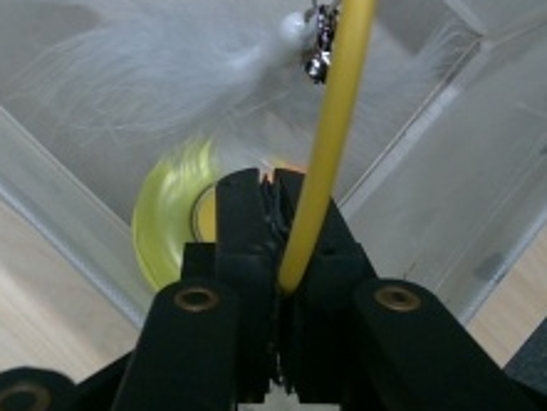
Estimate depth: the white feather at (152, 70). 0.357 metres
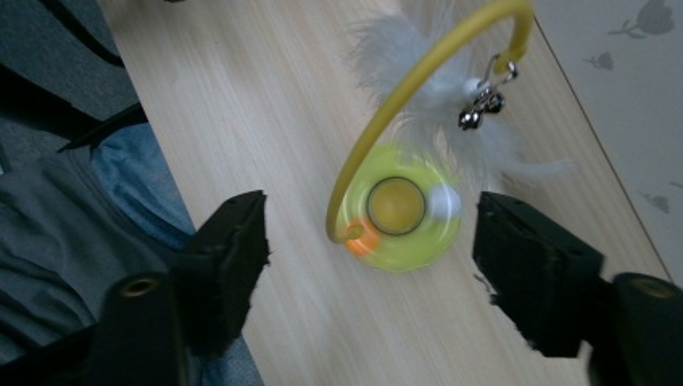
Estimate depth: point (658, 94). 0.191 metres
